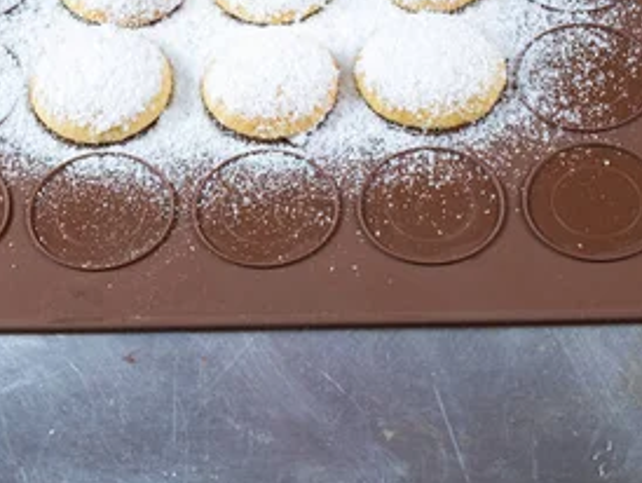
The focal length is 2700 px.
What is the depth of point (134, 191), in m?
0.745
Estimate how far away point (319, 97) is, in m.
0.758
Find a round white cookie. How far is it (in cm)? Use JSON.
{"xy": [429, 73], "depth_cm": 75.2}
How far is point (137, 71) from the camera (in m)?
0.760
